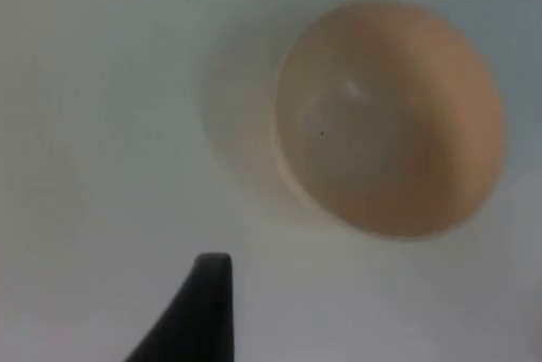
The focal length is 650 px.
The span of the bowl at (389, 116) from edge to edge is 14 cm.
